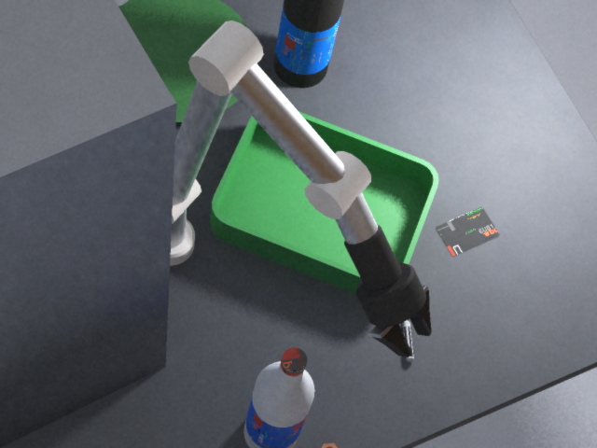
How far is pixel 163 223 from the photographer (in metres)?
1.290

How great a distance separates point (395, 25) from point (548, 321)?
55.7cm

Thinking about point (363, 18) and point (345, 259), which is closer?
point (345, 259)

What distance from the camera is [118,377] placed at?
165.1cm

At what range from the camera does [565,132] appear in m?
1.965

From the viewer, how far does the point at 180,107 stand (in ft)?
6.206

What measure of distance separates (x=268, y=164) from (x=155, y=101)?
2.627ft

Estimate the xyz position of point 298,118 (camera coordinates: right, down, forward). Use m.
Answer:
(-0.001, -0.117, 1.340)

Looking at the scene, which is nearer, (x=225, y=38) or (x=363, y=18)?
(x=225, y=38)

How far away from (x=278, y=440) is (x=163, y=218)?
444mm

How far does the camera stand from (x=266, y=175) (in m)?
1.866

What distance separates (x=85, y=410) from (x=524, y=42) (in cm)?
94.3

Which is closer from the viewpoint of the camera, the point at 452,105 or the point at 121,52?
the point at 121,52

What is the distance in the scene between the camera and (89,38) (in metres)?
1.099

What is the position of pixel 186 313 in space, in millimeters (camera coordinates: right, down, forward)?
(-162, 129, 1757)

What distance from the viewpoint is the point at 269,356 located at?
5.719 feet

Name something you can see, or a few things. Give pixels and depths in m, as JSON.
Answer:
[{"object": "card", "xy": [467, 231], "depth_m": 1.865}, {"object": "bin", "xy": [292, 228], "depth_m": 1.832}]

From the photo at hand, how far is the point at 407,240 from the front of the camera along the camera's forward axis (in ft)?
6.053
